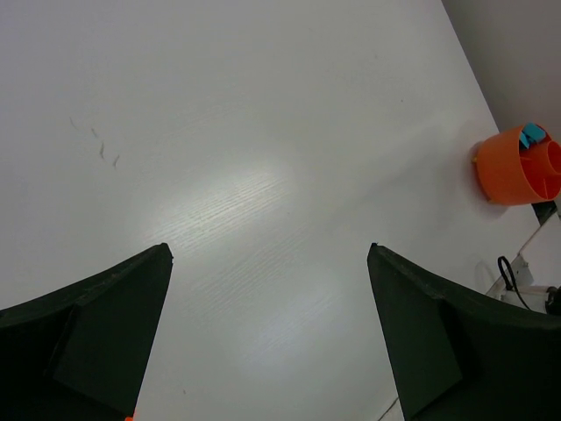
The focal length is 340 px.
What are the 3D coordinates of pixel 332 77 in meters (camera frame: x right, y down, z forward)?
(0.078, -0.212, 0.544)

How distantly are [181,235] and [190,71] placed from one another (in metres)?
0.208

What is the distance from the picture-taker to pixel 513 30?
71.0cm

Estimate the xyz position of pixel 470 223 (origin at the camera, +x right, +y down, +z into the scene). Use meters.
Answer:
(0.354, 0.023, 0.649)

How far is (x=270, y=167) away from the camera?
1.517ft

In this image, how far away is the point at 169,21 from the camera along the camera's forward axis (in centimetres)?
42.9

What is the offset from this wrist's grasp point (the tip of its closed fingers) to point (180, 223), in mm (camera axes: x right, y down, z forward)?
(-112, -5, 245)

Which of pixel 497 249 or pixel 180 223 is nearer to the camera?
pixel 180 223

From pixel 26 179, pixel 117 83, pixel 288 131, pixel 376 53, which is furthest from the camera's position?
pixel 376 53

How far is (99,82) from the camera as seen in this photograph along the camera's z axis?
0.377m

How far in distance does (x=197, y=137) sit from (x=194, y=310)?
0.676 ft

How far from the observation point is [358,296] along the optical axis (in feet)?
1.628

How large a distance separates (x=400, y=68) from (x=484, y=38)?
292 millimetres

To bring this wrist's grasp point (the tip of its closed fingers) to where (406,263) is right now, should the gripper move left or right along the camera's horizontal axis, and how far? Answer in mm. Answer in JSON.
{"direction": "right", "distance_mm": 49}

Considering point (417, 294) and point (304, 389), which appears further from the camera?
point (304, 389)

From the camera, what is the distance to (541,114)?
2.423 ft

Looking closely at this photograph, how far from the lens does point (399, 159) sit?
1.919ft

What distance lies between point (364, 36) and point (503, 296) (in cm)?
53.9

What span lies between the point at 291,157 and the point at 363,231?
157 millimetres

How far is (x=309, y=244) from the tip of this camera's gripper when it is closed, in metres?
0.327

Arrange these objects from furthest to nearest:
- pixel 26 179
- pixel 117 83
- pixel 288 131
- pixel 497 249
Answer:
pixel 497 249 > pixel 288 131 > pixel 117 83 > pixel 26 179

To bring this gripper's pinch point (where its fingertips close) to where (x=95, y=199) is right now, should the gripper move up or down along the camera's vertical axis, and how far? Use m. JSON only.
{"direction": "up", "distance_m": 0.030}

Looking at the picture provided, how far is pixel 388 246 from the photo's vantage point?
21.24 inches

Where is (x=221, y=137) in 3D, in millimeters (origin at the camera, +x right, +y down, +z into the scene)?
(-79, -94, 436)

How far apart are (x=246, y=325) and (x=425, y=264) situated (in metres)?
0.329

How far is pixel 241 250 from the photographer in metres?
0.424

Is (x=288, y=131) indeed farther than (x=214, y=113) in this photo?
Yes
